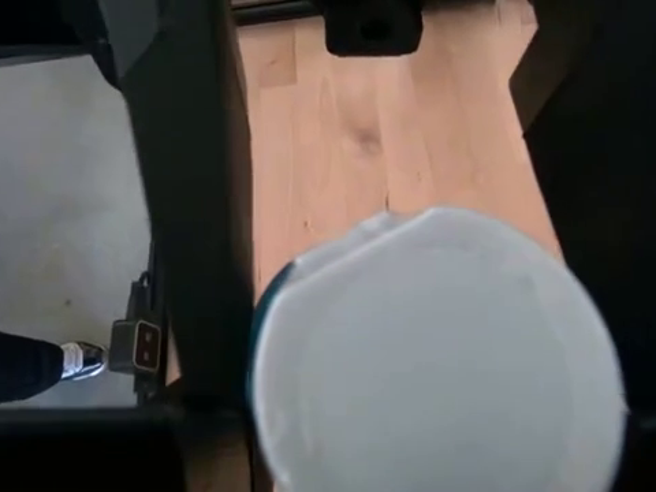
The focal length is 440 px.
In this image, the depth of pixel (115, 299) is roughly 1328 mm.
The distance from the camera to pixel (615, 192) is 78 mm.
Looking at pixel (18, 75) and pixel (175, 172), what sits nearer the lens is pixel (175, 172).
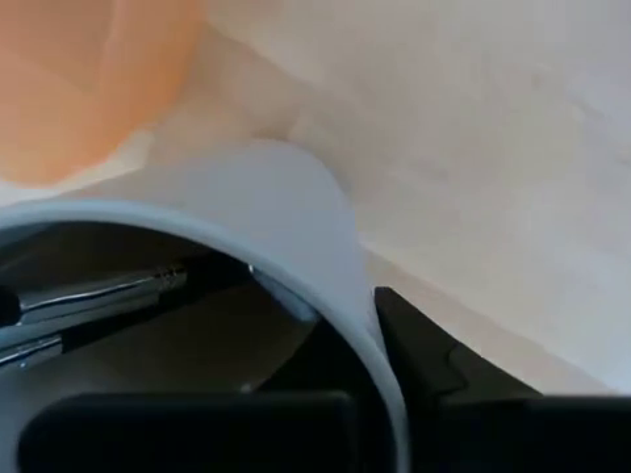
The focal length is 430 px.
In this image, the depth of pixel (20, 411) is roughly 89 mm.
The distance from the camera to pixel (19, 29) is 165 mm.
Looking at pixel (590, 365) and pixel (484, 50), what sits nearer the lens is pixel (484, 50).
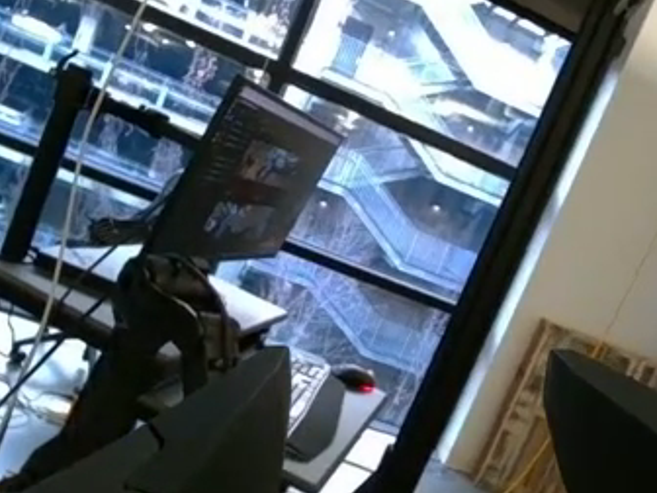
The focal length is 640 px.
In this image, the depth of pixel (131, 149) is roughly 3220 mm.
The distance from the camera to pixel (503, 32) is 3442 mm.
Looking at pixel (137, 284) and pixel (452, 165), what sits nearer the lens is pixel (137, 284).
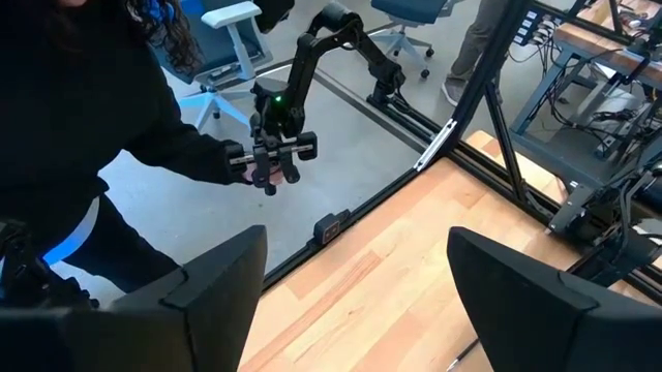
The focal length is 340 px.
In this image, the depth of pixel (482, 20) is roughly 2101 mm.
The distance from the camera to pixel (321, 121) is 2275 mm.
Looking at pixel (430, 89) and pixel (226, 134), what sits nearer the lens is pixel (226, 134).
